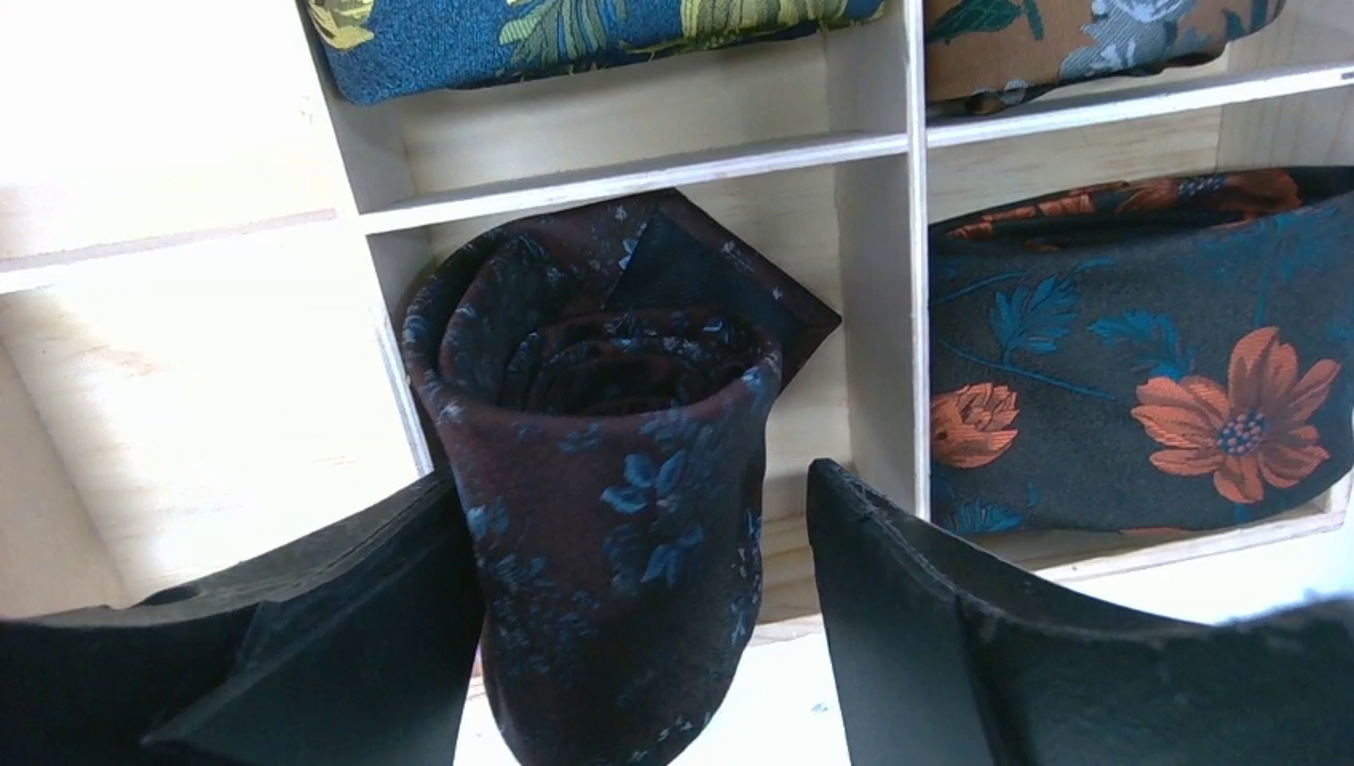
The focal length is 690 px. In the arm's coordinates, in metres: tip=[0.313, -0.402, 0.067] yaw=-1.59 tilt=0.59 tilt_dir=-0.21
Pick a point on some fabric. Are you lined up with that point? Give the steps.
Fabric: pixel (1144, 302)
Spot straight below the gripper: (649, 469)
Error right in the image ≈ 0.098 m
Error up in the image ≈ 0.038 m
Image right, in the arm's axes = (cos(yaw), sin(yaw)) = (cos(-1.59), sin(-1.59)) = (-0.019, -1.000)
Image up, in the arm's axes = (-sin(yaw), cos(yaw)) = (1.000, -0.019)
Move = error right × image right + error up × image up = 0.098 × (-0.019, -1.000) + 0.038 × (1.000, -0.019) = (0.036, -0.099) m
Goal = tip + move = (0.313, -0.402) + (0.036, -0.099) = (0.349, -0.501) m
Length of the move = √(0.036² + (-0.099)²) = 0.105 m
Lined up (within 0.02 m)? 0.105 ≥ 0.02, so no
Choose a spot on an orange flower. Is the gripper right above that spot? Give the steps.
Orange flower: pixel (1238, 434)
Spot straight below the gripper: (649, 469)
Error right in the image ≈ 0.123 m
Error up in the image ≈ 0.010 m
Image right, in the arm's axes = (cos(yaw), sin(yaw)) = (cos(-1.59), sin(-1.59)) = (-0.019, -1.000)
Image up, in the arm's axes = (-sin(yaw), cos(yaw)) = (1.000, -0.019)
Move = error right × image right + error up × image up = 0.123 × (-0.019, -1.000) + 0.010 × (1.000, -0.019) = (0.008, -0.123) m
Goal = tip + move = (0.313, -0.402) + (0.008, -0.123) = (0.321, -0.525) m
Length of the move = √(0.008² + (-0.123)²) = 0.123 m
Lined up (within 0.02 m)? 0.123 ≥ 0.02, so no
